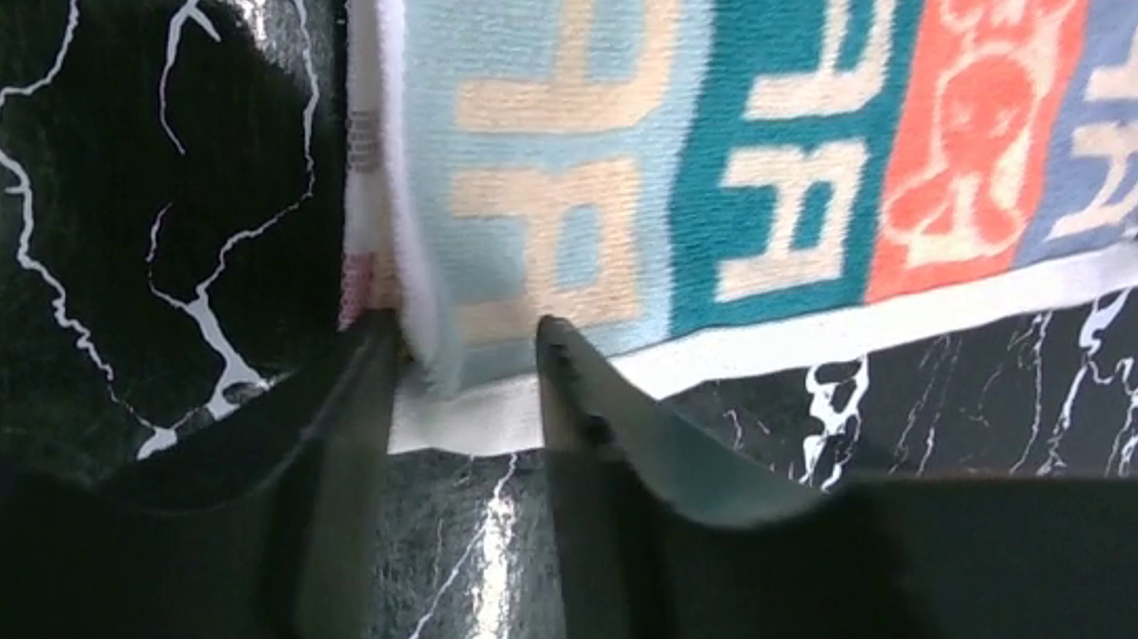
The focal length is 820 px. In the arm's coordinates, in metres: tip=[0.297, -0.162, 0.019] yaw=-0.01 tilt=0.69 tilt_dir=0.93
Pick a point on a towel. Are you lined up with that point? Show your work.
Towel: at (747, 70)
Where the gripper would land if lowered straight down: (455, 335)
Error right in the image ≈ 0.060 m
Error up in the image ≈ 0.047 m
Image right, in the arm's axes = (cos(yaw), sin(yaw)) = (cos(-0.01), sin(-0.01)) = (1.000, -0.010)
Image up, in the arm's axes = (-sin(yaw), cos(yaw)) = (0.010, 1.000)
Move = error right × image right + error up × image up = 0.060 × (1.000, -0.010) + 0.047 × (0.010, 1.000) = (0.060, 0.046) m
Goal = tip + move = (0.297, -0.162) + (0.060, 0.046) = (0.357, -0.116) m
Length of the move = √(0.060² + 0.046²) = 0.076 m
Lined up (within 0.02 m)? 0.076 ≥ 0.02, so no
